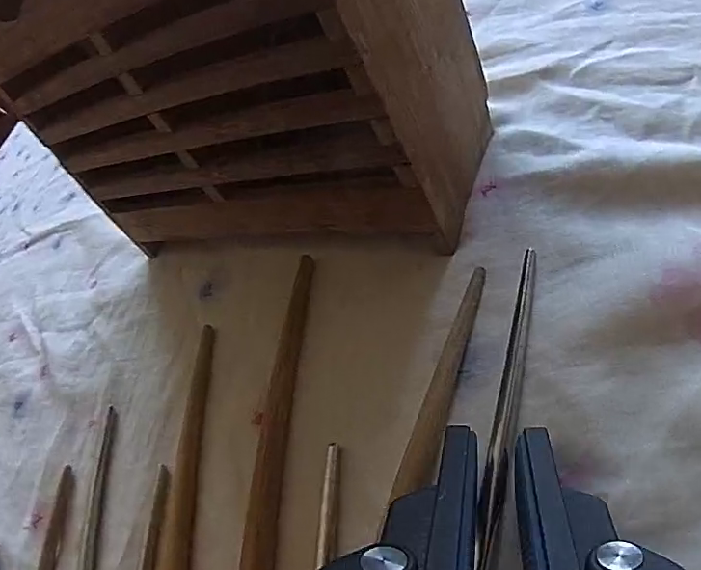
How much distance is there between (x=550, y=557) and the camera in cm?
7.7

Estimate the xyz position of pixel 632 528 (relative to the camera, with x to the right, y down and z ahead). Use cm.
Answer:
(5.4, 4.9, 10.2)

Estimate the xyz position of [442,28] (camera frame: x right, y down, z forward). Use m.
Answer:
(0.023, -0.071, 0.153)

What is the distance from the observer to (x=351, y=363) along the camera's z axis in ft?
0.53

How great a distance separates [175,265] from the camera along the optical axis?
22.5cm

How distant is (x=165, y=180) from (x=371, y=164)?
0.252 feet

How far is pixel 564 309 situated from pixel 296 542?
8.8 centimetres

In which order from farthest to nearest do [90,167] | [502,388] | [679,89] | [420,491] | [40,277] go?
[40,277]
[90,167]
[679,89]
[502,388]
[420,491]

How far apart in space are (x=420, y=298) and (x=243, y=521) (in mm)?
77

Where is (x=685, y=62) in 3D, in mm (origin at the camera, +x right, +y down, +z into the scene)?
(112, -79, 172)

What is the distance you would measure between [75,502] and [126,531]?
0.102ft

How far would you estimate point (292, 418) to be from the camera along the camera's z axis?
0.517ft

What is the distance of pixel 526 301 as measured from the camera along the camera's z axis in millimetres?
146

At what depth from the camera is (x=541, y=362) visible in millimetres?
134

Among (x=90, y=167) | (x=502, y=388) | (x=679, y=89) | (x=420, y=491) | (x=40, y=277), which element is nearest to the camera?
(x=420, y=491)

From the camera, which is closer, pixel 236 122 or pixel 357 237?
pixel 236 122

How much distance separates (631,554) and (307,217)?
0.13 m

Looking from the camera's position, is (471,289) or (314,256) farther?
(314,256)

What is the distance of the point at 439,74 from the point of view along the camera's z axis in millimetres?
153

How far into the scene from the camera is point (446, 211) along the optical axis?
16.3 cm

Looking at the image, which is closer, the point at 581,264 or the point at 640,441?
the point at 640,441

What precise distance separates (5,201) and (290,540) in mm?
371

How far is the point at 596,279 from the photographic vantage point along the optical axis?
14.0cm
